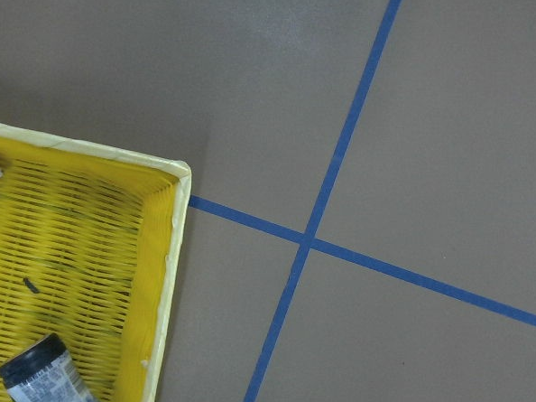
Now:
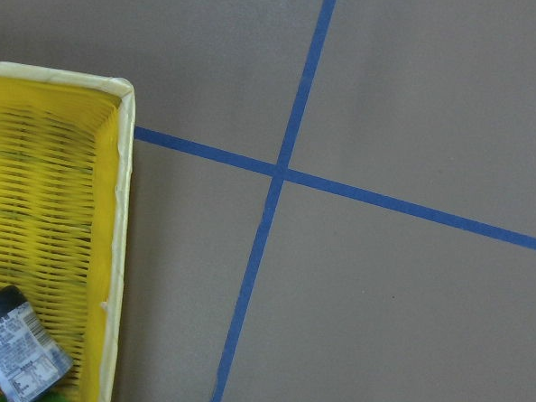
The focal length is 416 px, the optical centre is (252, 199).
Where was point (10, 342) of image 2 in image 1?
[51, 391]
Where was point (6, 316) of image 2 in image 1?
[50, 365]
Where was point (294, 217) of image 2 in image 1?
[317, 283]
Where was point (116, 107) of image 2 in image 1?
[173, 184]
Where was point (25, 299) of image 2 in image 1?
[65, 347]
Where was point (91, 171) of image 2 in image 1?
[136, 231]
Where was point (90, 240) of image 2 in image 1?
[129, 295]
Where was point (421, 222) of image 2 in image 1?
[433, 295]
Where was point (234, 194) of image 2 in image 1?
[263, 258]
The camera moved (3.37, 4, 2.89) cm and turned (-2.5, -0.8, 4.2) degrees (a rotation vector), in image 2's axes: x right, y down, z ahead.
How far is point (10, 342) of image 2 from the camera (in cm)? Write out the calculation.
In image 1: (51, 391)
Lens distortion: small
With the camera's turn undone = (51, 391) rotated by (2.5, 0.8, -4.2) degrees = (75, 382)
Parallax in x = 75 - 10 = 65 px
Pixels from centre = 75 - 252 = -177 px
Depth = (focal length × move right - pixels from centre × move ahead) / parallax = (416 × 3.37 - (-177) × 2.89) / 65 = (1401.92 - (-511.53)) / 65 = 1913.45 / 65 = 29.4 cm
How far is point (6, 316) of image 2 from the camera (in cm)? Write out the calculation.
In image 1: (50, 365)
Lens distortion: small
With the camera's turn undone = (50, 365) rotated by (2.5, 0.8, -4.2) degrees = (72, 357)
Parallax in x = 72 - 6 = 66 px
Pixels from centre = 72 - 252 = -180 px
Depth = (focal length × move right - pixels from centre × move ahead) / parallax = (416 × 3.37 - (-180) × 2.89) / 66 = (1401.92 - (-520.2)) / 66 = 1922.12 / 66 = 29.1 cm
